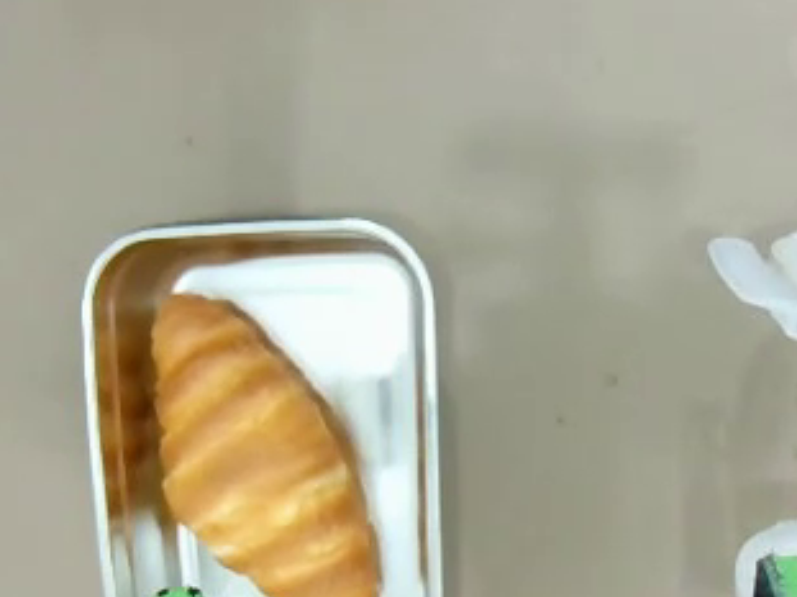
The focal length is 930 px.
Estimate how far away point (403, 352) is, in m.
0.36
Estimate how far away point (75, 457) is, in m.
0.38
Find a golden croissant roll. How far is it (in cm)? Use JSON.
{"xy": [260, 477], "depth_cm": 33.0}
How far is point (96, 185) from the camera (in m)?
0.36
